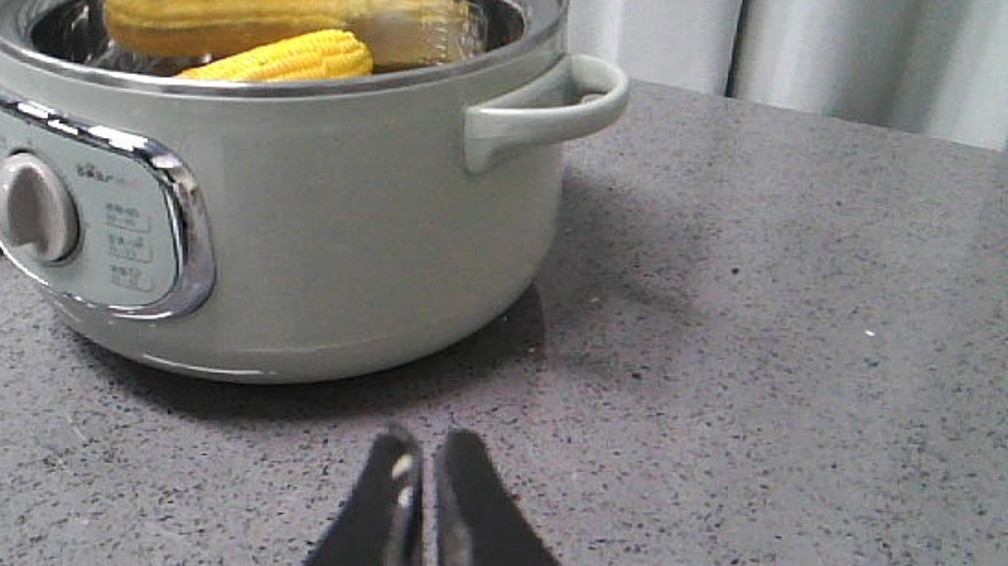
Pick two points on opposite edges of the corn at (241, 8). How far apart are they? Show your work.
True size ≈ 17.1 cm
Edges: (106, 2), (468, 20)
Size in the image = √((468 - 106)² + (20 - 2)²) = 362 px
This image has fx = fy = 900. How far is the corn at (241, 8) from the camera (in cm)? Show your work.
Distance from the camera = focal length × true size / size in the image = 900 × 17.1 / 362 = 42.5 cm
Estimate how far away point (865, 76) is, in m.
0.61
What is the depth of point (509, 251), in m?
0.35
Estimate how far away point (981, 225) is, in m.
0.48
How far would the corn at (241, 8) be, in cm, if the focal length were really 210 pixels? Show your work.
Distance from the camera = focal length × true size / size in the image = 210 × 17.1 / 362 = 9.9 cm
